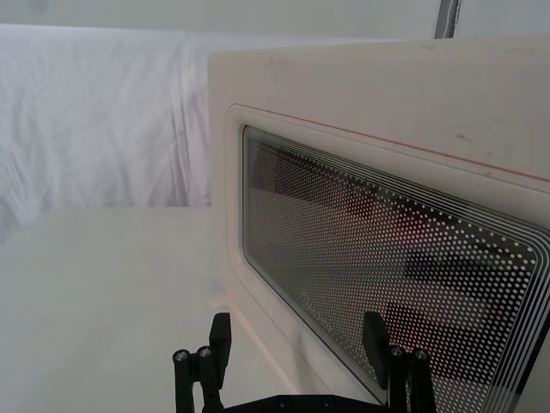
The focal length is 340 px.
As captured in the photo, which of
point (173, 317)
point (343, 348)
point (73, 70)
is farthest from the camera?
point (73, 70)

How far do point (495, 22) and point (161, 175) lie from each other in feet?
2.85

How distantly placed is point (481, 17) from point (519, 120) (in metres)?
0.93

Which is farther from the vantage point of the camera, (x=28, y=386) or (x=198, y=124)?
(x=198, y=124)

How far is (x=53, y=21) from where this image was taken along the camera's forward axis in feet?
2.13

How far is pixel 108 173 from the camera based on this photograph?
0.66m

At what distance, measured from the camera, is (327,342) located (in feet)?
0.74

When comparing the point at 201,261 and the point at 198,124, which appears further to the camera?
the point at 198,124

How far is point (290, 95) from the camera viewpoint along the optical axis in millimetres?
204

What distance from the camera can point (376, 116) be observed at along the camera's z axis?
0.552 ft

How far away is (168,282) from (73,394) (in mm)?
157

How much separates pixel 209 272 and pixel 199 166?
29.8 centimetres

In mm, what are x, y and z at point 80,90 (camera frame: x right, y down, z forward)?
(-353, -209, 604)

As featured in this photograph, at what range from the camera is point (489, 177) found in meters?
0.14

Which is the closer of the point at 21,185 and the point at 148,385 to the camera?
the point at 148,385

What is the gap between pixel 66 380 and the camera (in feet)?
0.94

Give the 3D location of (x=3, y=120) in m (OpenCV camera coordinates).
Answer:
(-0.492, -0.156, 0.607)

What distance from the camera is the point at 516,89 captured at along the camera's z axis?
0.13 metres

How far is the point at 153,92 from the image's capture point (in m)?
0.62

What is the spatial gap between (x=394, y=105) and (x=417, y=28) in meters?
0.84

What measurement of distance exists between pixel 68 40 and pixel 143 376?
57.6 centimetres

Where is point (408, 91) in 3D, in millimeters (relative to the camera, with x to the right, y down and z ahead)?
(60, -53, 154)

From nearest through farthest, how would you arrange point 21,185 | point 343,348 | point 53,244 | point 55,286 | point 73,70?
point 343,348, point 55,286, point 53,244, point 73,70, point 21,185
